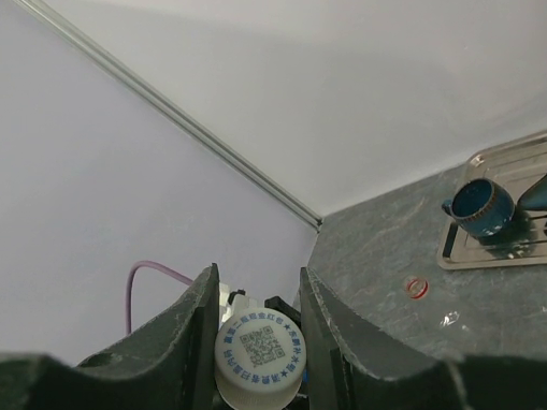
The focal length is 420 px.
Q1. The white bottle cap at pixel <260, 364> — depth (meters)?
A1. 0.107 meters

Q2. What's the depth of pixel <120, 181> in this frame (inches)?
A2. 37.2 inches

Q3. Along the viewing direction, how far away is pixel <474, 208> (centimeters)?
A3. 67.8 centimeters

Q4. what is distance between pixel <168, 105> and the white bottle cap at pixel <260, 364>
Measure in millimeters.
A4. 1017 millimeters

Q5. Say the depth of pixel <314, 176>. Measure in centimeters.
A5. 108.3 centimeters

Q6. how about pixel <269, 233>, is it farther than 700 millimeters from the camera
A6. Yes

